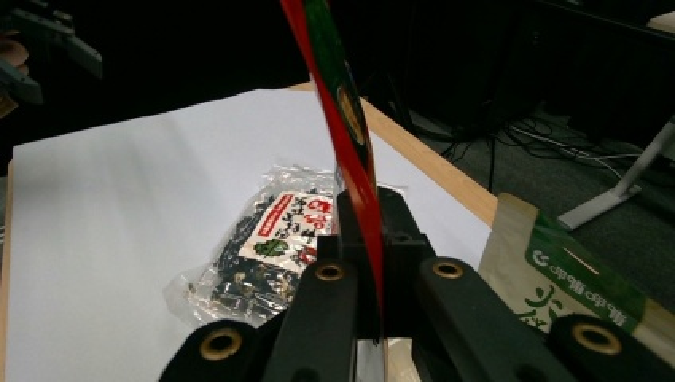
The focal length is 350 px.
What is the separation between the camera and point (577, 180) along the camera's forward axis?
158.4cm

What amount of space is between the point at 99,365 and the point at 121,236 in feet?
0.499

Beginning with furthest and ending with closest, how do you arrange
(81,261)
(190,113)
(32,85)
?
(190,113)
(81,261)
(32,85)

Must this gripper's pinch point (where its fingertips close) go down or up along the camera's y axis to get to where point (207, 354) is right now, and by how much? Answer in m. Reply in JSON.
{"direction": "down", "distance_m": 0.018}

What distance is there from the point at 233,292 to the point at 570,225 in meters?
1.421

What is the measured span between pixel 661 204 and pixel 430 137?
101.6cm

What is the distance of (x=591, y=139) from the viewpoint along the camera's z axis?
1846 mm

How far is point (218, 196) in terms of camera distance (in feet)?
1.521

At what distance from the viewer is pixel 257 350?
0.178 ft

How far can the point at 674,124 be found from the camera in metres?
1.219

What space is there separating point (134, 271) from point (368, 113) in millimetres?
463

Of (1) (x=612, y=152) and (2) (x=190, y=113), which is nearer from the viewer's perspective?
(2) (x=190, y=113)

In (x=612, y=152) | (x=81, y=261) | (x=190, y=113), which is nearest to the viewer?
(x=81, y=261)

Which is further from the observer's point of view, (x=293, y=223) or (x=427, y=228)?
(x=427, y=228)

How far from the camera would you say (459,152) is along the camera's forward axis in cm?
171.0

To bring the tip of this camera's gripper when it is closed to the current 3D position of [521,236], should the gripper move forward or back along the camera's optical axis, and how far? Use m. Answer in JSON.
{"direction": "forward", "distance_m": 0.134}

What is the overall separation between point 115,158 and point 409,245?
1.841 ft

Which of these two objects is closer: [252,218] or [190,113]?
[252,218]

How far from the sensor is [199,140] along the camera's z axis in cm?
55.4

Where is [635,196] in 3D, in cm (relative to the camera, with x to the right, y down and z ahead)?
(131.5, 2.4, 151.1)

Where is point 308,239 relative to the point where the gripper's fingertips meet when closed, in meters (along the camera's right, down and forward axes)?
(-0.041, 0.047, 0.269)

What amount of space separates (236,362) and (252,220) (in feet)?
1.181

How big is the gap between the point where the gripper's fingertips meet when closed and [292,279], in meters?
0.251

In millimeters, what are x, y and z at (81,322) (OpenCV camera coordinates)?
(-246, 127, 331)

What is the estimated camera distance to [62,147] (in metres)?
0.527

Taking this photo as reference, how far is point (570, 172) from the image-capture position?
1.628 metres

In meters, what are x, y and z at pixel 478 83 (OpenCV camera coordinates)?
(0.629, -0.479, 1.536)
